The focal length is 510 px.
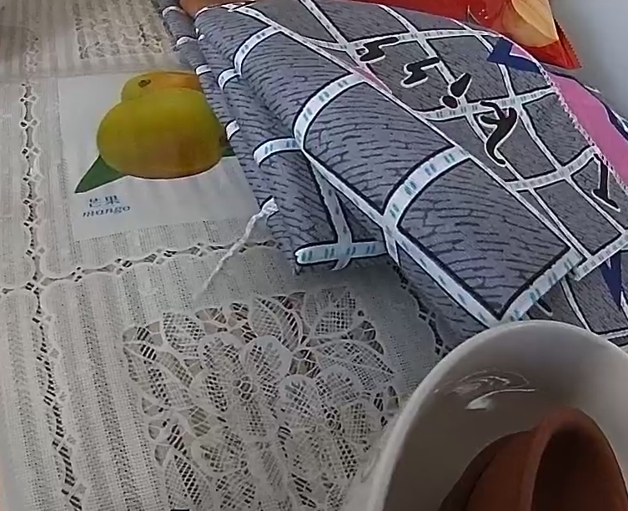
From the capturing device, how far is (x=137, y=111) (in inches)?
7.93

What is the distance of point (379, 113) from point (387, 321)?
0.223ft

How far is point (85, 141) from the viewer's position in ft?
0.617

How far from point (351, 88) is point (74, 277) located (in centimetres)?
10.5

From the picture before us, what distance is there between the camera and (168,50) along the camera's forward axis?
24.7cm

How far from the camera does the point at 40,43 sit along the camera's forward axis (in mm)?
232

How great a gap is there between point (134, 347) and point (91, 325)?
16mm

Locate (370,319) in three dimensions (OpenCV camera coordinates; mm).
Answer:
(19, 21, 169)

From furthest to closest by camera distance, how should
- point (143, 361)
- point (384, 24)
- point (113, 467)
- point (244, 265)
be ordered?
point (384, 24) > point (244, 265) > point (143, 361) > point (113, 467)

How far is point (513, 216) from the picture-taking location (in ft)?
0.419

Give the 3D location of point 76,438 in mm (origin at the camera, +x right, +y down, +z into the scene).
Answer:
(-64, 47, 121)

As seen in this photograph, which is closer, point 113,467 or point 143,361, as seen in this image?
point 113,467

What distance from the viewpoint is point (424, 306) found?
0.178m

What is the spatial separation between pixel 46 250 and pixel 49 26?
6.75 inches

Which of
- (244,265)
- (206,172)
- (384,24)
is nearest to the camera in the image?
(244,265)

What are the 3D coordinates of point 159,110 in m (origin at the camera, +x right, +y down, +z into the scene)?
(-0.062, -0.064, 0.204)

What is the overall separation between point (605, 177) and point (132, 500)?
0.829 ft

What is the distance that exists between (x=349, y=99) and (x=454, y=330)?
0.075m

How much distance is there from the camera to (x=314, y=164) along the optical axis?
0.543 ft

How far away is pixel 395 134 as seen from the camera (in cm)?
14.4

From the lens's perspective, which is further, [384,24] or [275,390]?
[384,24]

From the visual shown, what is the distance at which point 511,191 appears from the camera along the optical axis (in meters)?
0.136
